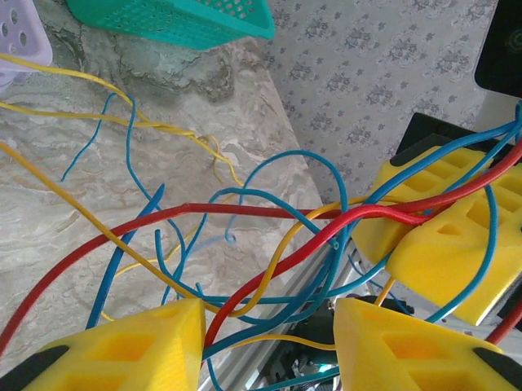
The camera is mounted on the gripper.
Would turning the camera left swing it toward or away from the teal basket @ (160, 16)? toward
Suppose the planner mirrors the frame horizontally. Which side, right or left, holds the teal basket @ (160, 16)? right
